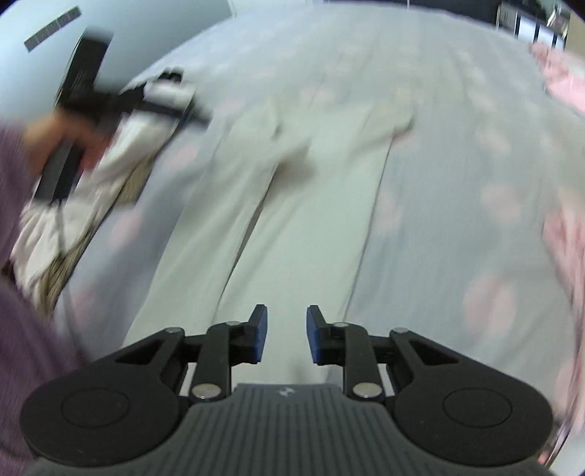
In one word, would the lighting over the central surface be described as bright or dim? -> Bright
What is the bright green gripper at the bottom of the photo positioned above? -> The gripper at the bottom is black rather than bright green, and it is positioned above a pale grey piece of fabric.
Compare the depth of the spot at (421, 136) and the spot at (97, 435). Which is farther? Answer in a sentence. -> The spot at (421, 136) is further away.
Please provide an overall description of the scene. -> A pale grey piece of fabric, apparently a garment, lies on a light surface with a faint spotted pattern. A black gripper occupies the bottom of the view, while a person's hand at the upper left holds another black device. Cream fabric is visible along the left side and pink fabric along the right.
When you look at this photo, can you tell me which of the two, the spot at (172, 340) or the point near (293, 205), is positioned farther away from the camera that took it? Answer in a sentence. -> I think the point near (293, 205).
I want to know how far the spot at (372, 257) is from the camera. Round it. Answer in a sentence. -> I'd say 28 centimeters.
